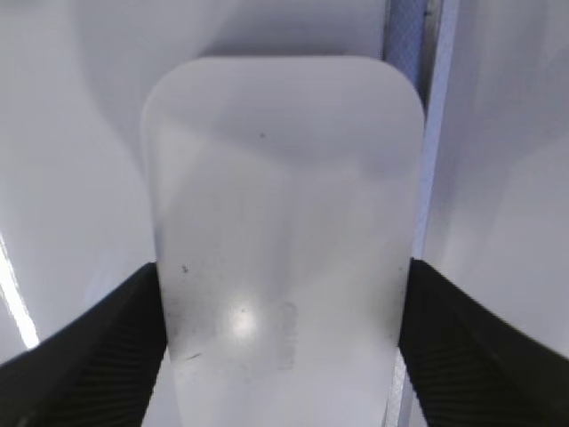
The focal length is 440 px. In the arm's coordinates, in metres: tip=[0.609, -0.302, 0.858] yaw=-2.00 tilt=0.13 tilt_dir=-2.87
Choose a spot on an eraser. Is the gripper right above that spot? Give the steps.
Eraser: pixel (284, 159)
Where the gripper would land: (282, 288)
Offset right in the picture ≈ 0.000 m
Offset up in the picture ≈ 0.042 m
Picture right, in the arm's axes = (cos(yaw), sin(yaw)) = (cos(-2.00), sin(-2.00)) = (-0.416, -0.909)
Picture up, in the arm's axes = (-sin(yaw), cos(yaw)) = (0.909, -0.416)
Move = offset right * picture right + offset up * picture up = 0.000 * (-0.416, -0.909) + 0.042 * (0.909, -0.416) = (0.038, -0.017) m
Target = tip + move = (0.609, -0.302) + (0.038, -0.017) = (0.647, -0.319) m
Length of the move = sqrt(0.038^2 + (-0.017)^2) = 0.042 m
Lined up (within 0.02 m)? 0.042 >= 0.02, so no
